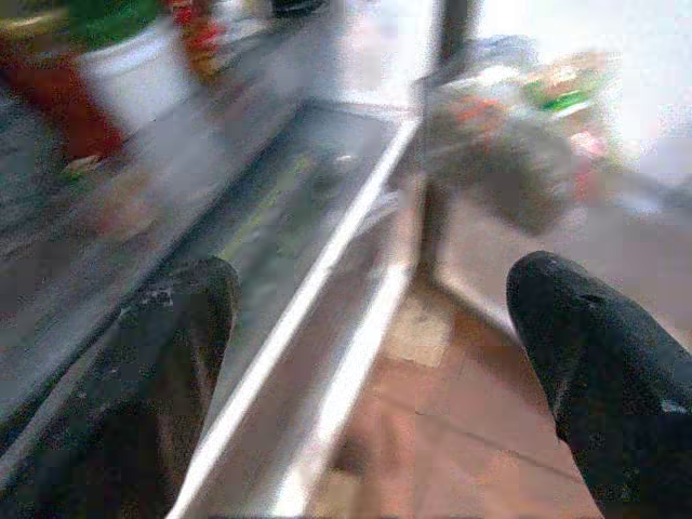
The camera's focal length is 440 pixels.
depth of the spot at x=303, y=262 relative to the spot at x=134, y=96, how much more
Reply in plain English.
The depth of the spot at x=303, y=262 minus the depth of the spot at x=134, y=96 comes out to 86 millimetres.
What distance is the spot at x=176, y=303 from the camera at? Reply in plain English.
Along the camera's viewing axis, the spot at x=176, y=303 is 73 millimetres out.
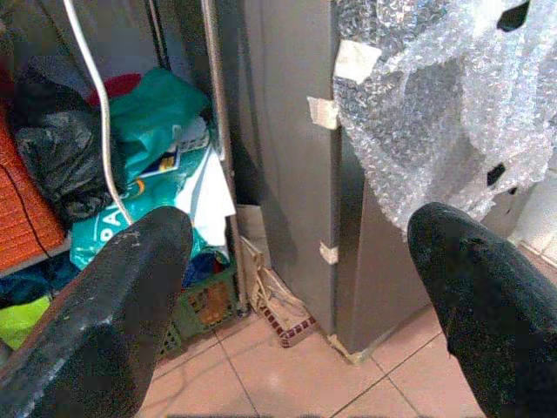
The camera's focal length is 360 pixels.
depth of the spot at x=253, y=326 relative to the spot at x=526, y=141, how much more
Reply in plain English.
The depth of the spot at x=253, y=326 minus the depth of the spot at x=526, y=141 comes out to 628 millimetres.
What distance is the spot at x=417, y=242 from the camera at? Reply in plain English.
Along the camera's viewing axis, the spot at x=417, y=242 is 96 millimetres out.
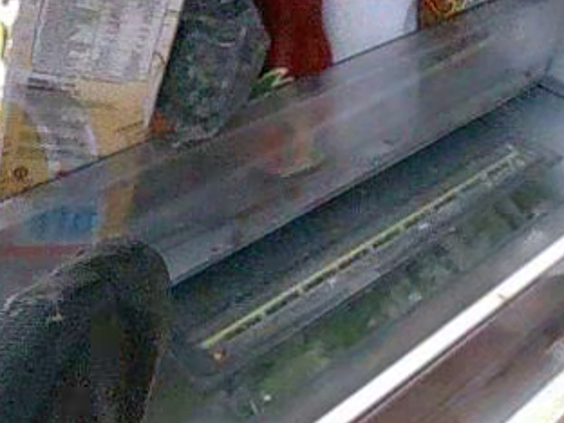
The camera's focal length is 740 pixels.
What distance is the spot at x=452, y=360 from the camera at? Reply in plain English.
Along the camera's viewing axis, the spot at x=452, y=360 is 482 millimetres out.
